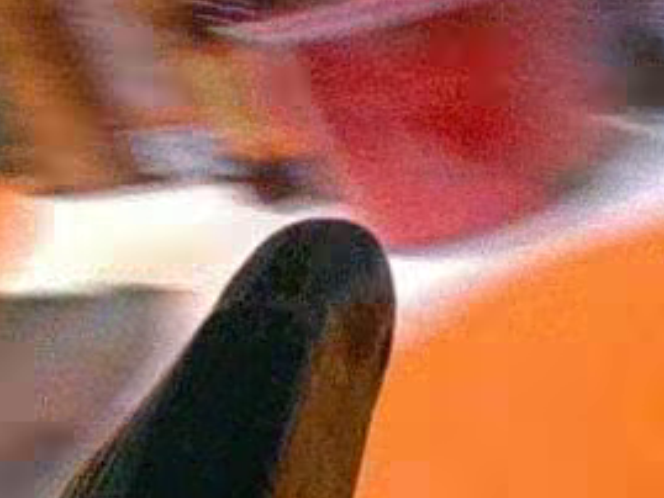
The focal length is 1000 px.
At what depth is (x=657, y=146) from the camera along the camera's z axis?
333 mm

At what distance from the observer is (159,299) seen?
36.9cm

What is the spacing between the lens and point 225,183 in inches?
16.72

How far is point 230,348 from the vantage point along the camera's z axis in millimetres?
76

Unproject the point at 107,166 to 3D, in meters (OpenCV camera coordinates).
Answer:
(-0.103, -0.039, 0.494)

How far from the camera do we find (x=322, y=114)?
29.7cm

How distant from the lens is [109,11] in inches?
16.89

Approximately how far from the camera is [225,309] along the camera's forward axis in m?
0.082

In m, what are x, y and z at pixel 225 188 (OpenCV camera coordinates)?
(-0.042, -0.025, 0.427)

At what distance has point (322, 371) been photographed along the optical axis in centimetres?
7.4

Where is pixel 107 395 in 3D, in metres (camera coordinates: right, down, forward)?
(-0.065, 0.043, 0.314)

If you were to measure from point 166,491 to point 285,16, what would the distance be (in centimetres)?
24.5

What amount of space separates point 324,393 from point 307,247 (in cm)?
2.1

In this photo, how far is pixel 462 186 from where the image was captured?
0.301 meters

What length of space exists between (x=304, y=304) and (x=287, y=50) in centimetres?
22.1
